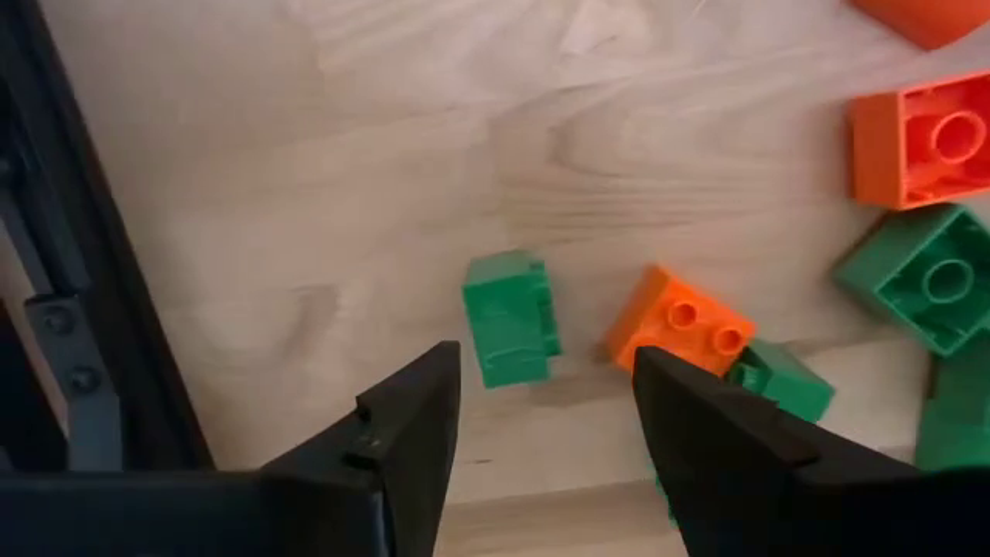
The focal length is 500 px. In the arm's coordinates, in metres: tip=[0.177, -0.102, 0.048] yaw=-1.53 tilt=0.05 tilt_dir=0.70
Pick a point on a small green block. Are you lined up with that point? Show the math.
Small green block: pixel (508, 316)
Where the gripper would land: (539, 315)
Error right in the image ≈ -0.009 m
Error up in the image ≈ 0.000 m
Image right, in the arm's axes = (cos(yaw), sin(yaw)) = (cos(-1.53), sin(-1.53)) = (0.041, -0.999)
Image up, in the arm's axes = (-sin(yaw), cos(yaw)) = (0.999, 0.041)
Move = error right · image right + error up · image up = -0.009 · (0.041, -0.999) + 0.000 · (0.999, 0.041) = (0.000, 0.009) m
Target = tip + move = (0.177, -0.102) + (0.000, 0.009) = (0.177, -0.093) m
Distance to move = √(0.000² + 0.009²) = 0.009 m
Lined up (within 0.02 m)? 0.009 < 0.02, so yes
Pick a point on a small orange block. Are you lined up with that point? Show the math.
Small orange block: pixel (678, 319)
Where the gripper would land: (539, 315)
Error right in the image ≈ 0.044 m
Error up in the image ≈ -0.007 m
Image right, in the arm's axes = (cos(yaw), sin(yaw)) = (cos(-1.53), sin(-1.53)) = (0.041, -0.999)
Image up, in the arm's axes = (-sin(yaw), cos(yaw)) = (0.999, 0.041)
Move = error right · image right + error up · image up = 0.044 · (0.041, -0.999) + (-0.007) · (0.999, 0.041) = (-0.005, -0.044) m
Target = tip + move = (0.177, -0.102) + (-0.005, -0.044) = (0.172, -0.146) m
Distance to move = √((-0.005)² + (-0.044)²) = 0.044 m
Lined up (within 0.02 m)? 0.044 ≥ 0.02, so no
